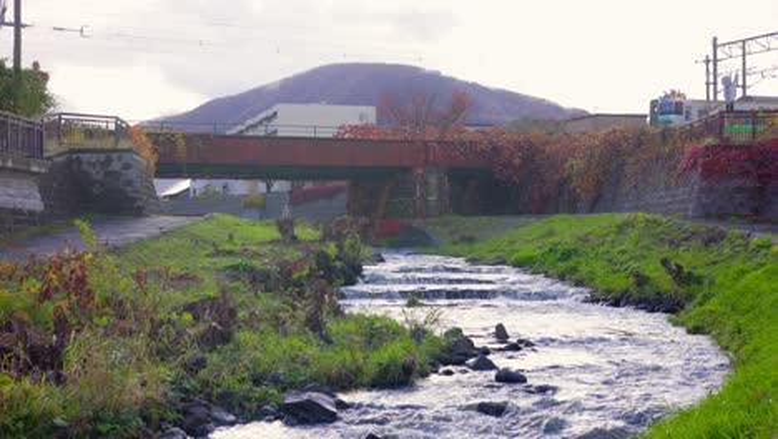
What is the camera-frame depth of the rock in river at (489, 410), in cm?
1046.9
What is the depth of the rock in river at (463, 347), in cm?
1369.9
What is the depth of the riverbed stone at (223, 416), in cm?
999.2
